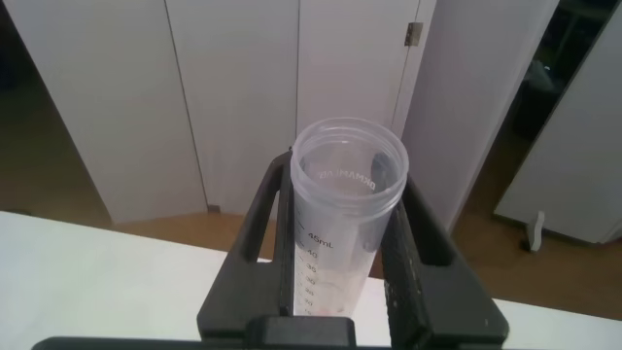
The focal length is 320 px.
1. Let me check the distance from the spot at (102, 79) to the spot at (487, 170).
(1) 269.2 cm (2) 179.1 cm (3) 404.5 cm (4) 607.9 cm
2
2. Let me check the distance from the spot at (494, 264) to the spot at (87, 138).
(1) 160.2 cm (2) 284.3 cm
1
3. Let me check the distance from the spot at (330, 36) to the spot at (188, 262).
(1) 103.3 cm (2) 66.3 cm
2
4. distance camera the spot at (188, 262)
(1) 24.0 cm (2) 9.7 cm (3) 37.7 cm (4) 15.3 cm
3
